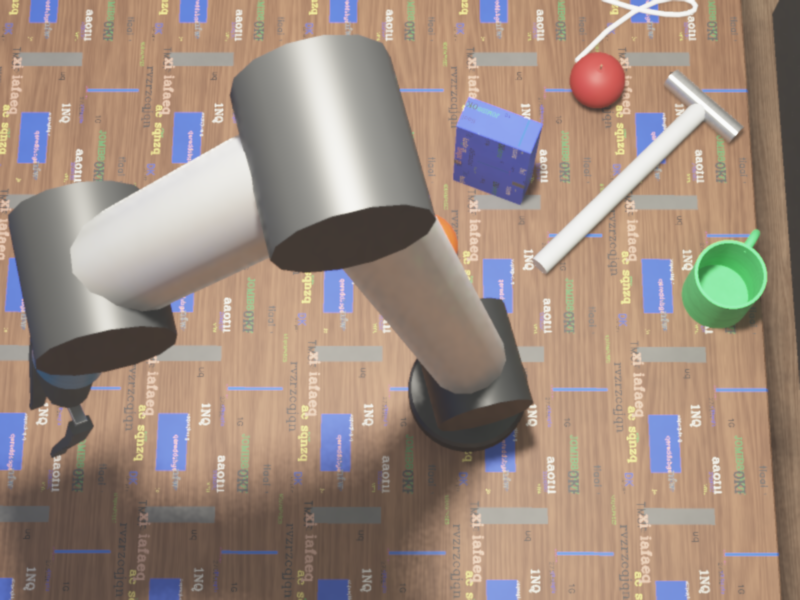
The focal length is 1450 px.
Distance of the hammer seen at <643, 164> from camera < 1 m?
A: Yes
B: No

B

Camera-to-mug seen at <724, 283> range?
A: 1.75 m
B: 0.93 m

A

From this vantage point, how far off is the box seen at <495, 150>?
A: 1.66 m
B: 0.81 m
C: 0.56 m
D: 1.16 m

A

Could you estimate how far the surface at <476, 150> is from the camera?
A: 0.44 m
B: 0.86 m
C: 3.29 m
D: 1.68 m

D

